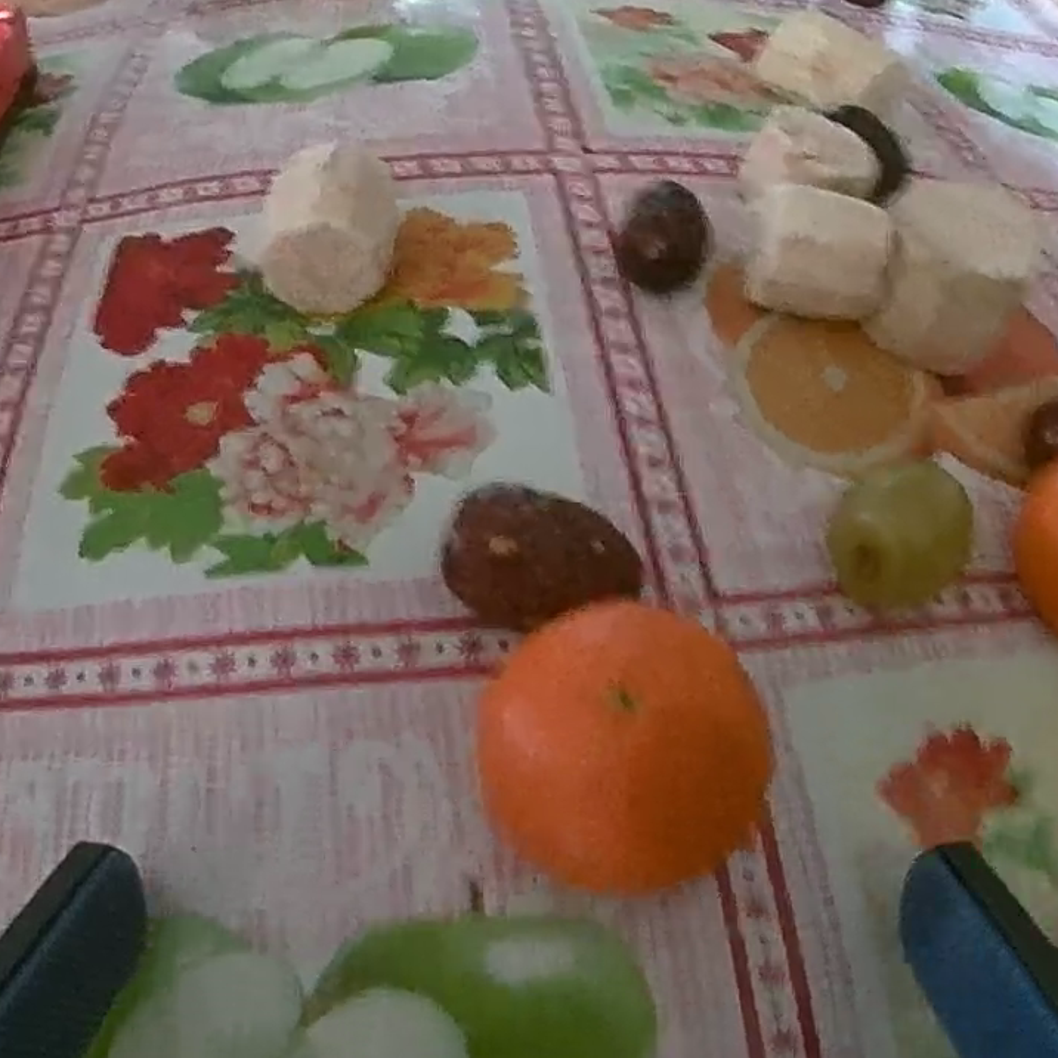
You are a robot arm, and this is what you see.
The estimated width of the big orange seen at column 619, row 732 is 3.4cm.
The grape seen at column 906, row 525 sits 12.8cm from the camera.
